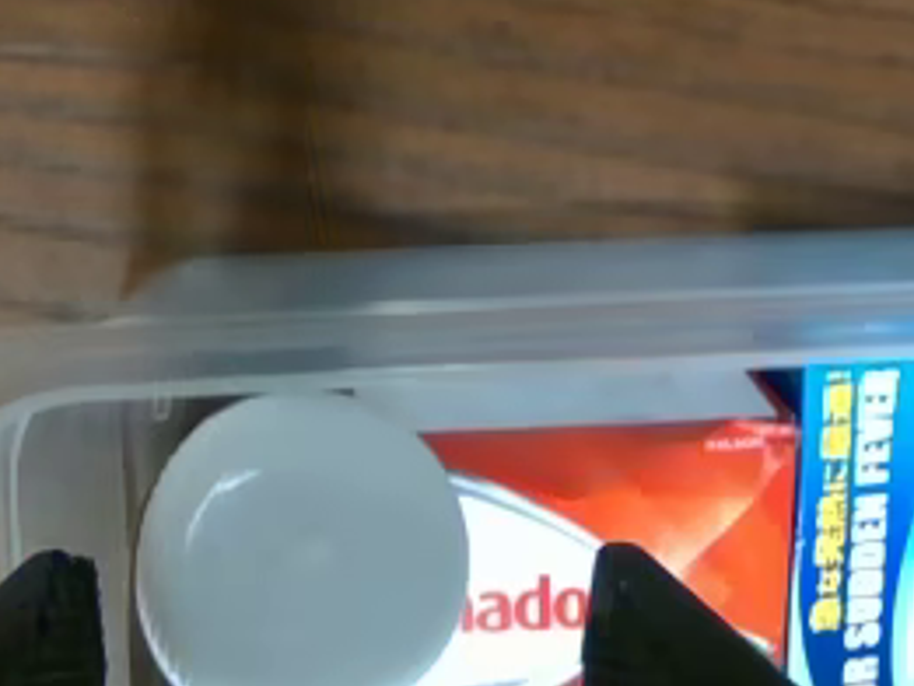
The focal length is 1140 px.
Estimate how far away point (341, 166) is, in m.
0.204
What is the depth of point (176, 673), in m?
0.097
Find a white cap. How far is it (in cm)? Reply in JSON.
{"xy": [299, 558], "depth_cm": 9.8}
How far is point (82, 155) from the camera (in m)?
0.203
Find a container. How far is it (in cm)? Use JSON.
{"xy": [579, 330], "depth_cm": 19.8}
